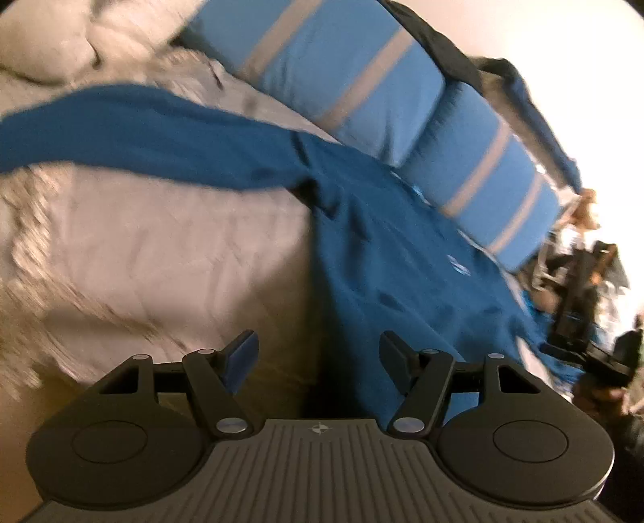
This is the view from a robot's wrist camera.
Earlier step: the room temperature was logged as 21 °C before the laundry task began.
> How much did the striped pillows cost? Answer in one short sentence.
I can't tell the price of the pillows from the photo.
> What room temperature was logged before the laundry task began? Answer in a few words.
21 °C
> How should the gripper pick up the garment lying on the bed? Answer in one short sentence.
Pinch a fold of the fabric gently and lift it slowly so it doesn't snag on the bedding.
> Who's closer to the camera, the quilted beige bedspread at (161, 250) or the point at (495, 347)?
quilted beige bedspread at (161, 250)
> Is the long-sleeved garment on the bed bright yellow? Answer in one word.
No
